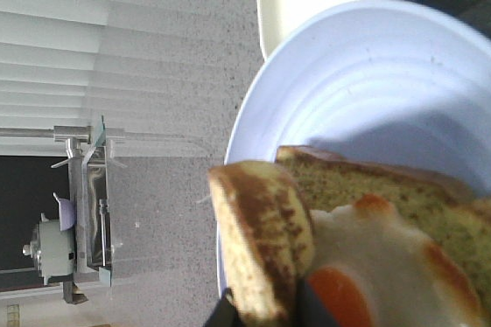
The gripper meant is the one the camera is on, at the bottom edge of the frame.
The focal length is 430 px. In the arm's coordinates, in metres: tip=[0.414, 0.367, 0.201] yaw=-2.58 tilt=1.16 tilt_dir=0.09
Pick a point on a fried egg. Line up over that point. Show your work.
Fried egg: at (399, 297)
Where the gripper would land: (396, 303)
Offset right in the image ≈ 0.002 m
Offset up in the image ≈ 0.001 m
Image right, in the arm's axes = (cos(yaw), sin(yaw)) = (cos(-2.58), sin(-2.58)) = (-0.846, -0.533)
Image up, in the arm's axes = (-sin(yaw), cos(yaw)) = (0.533, -0.846)
Move = offset right · image right + offset up · image up = 0.002 · (-0.846, -0.533) + 0.001 · (0.533, -0.846) = (-0.001, -0.002) m
Target = tip + move = (0.414, 0.367) + (-0.001, -0.002) = (0.413, 0.365) m
Length of the move = √((-0.001)² + (-0.002)²) = 0.002 m
Lined up before the move (within 0.02 m)? 0.002 < 0.02, so yes
